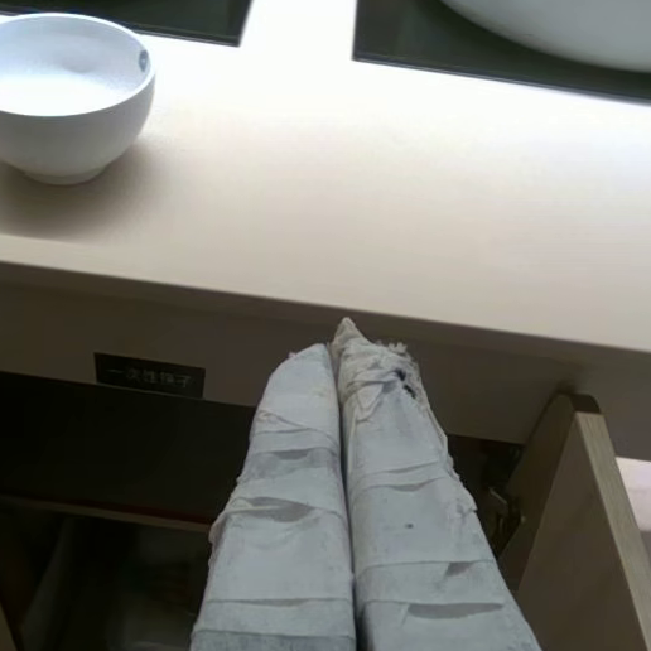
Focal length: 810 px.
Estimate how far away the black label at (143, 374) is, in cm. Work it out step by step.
Actual span ≈ 6.7 cm
Edges: (95, 367), (203, 383)
Apparent span = √((203 − 95)² + (383 − 367)²) = 109 px
Depth = focal length × actual span / apparent span = 810 × 6.7 / 109 = 49.8 cm
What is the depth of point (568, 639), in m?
0.44
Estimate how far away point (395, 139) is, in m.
0.53
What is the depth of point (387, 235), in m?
0.47
